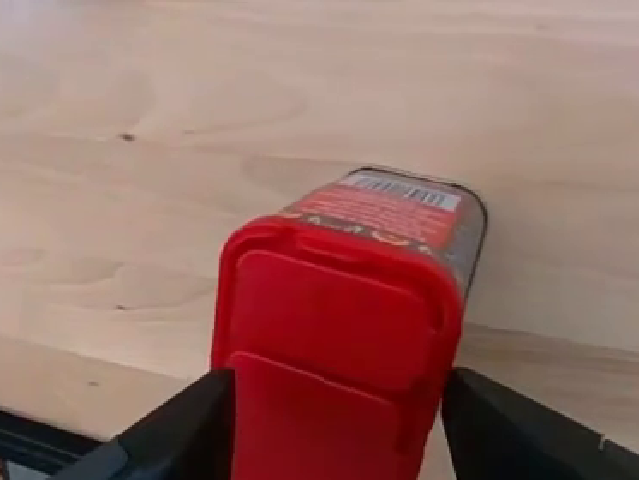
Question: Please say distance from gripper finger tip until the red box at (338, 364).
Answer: 6 millimeters.

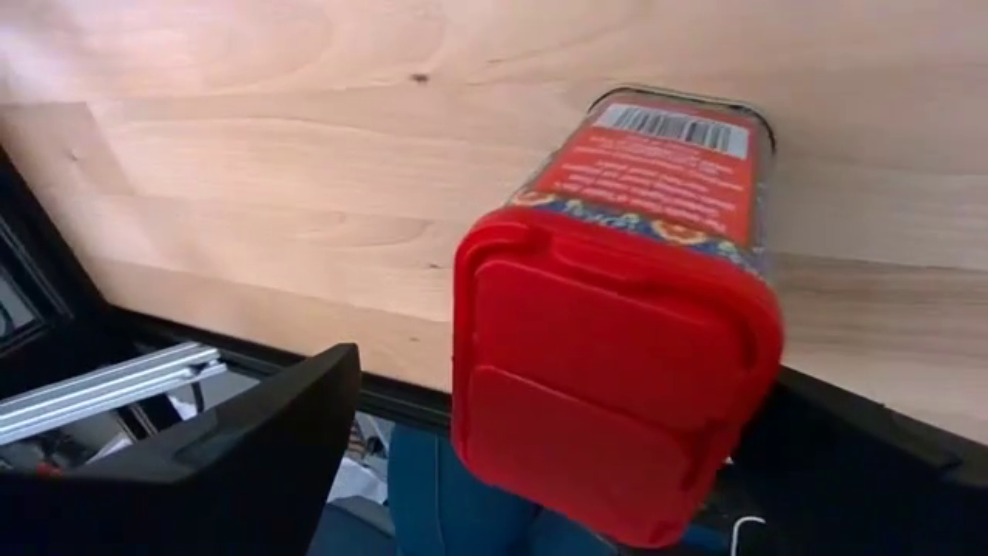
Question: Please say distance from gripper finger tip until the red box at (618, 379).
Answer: 35 millimeters.

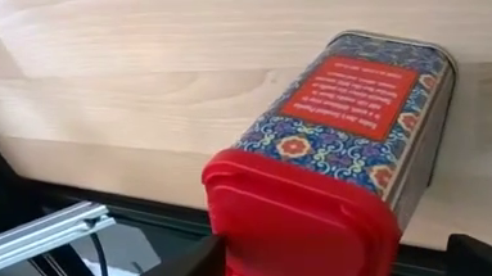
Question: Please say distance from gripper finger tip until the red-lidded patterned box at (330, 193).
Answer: 30 millimeters.

